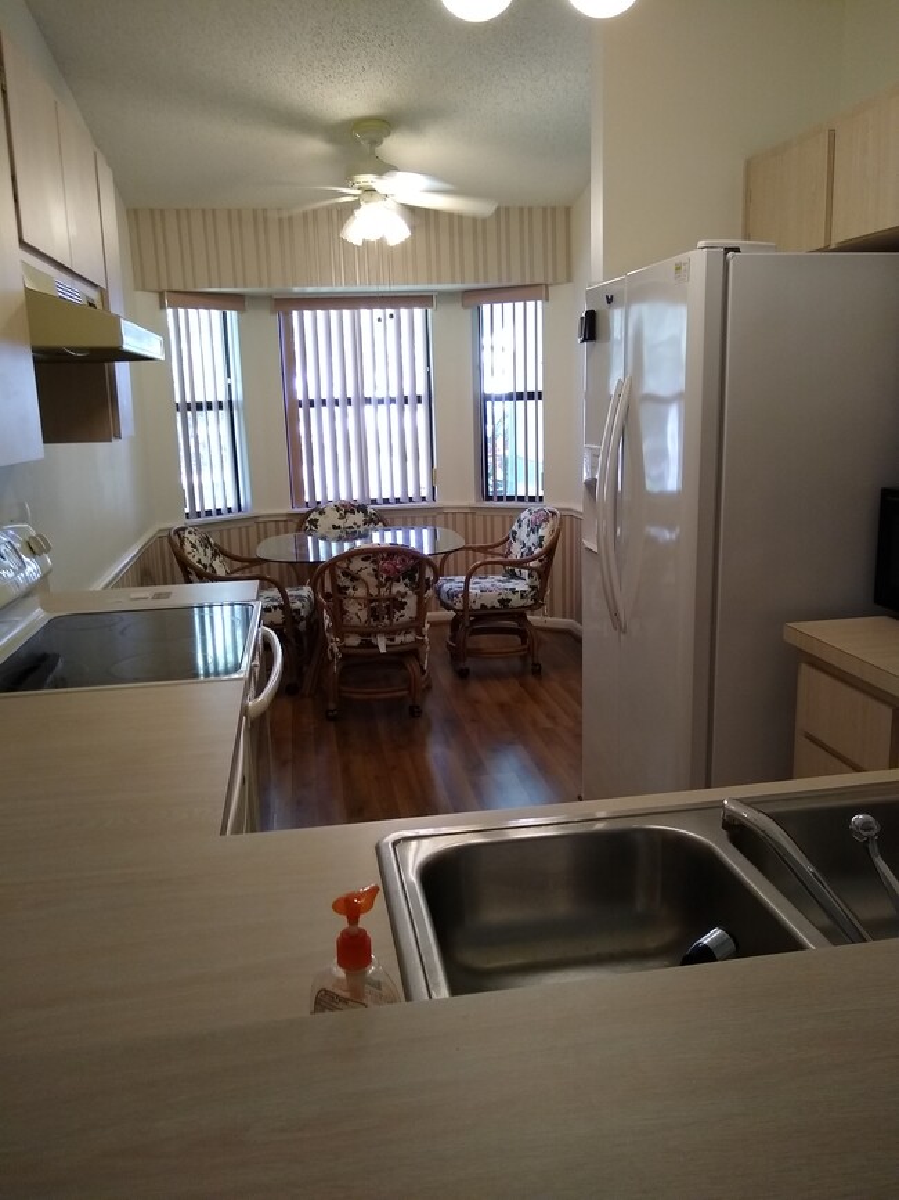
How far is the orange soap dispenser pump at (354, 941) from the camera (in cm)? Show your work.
Edge pixels: (357, 890), (357, 1008)
Real size ≈ 9.5 cm
Size in the image = 1008 - 890 = 118 px
Focal length ≈ 880 px
Distance = focal length · real size / size in the image = 880 · 9.5 / 118 = 70.8 cm
